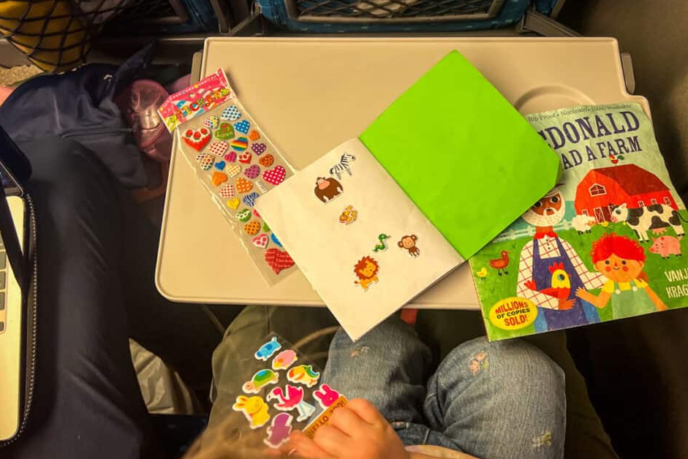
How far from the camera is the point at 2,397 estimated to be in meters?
0.57

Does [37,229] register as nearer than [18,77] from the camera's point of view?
Yes

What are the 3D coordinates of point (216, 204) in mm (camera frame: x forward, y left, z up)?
(609, 156, 31)

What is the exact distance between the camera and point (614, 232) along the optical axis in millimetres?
559

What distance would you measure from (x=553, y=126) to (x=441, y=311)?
12.7 inches

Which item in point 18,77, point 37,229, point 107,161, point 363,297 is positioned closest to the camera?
point 363,297

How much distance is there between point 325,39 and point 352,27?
0.63 ft

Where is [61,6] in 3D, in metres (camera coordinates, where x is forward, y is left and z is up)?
(0.83, 0.47, 0.37)

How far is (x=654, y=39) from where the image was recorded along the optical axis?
2.43 ft

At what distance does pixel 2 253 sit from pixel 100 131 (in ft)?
1.14

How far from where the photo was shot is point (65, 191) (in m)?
0.68

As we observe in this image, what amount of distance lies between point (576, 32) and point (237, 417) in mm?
870

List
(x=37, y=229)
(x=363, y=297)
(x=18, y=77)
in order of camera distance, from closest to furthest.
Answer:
(x=363, y=297), (x=37, y=229), (x=18, y=77)

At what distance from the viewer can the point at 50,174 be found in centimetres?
69

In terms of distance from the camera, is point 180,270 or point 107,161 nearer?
point 180,270

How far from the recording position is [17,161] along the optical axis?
625mm

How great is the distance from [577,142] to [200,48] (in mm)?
754

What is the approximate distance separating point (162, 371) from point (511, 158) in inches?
33.2

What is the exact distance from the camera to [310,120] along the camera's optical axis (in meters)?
0.64

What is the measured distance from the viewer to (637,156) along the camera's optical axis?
0.59 metres

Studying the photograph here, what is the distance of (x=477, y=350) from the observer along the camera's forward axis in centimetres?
66

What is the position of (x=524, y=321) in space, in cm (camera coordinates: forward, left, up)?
(54, -19, -10)
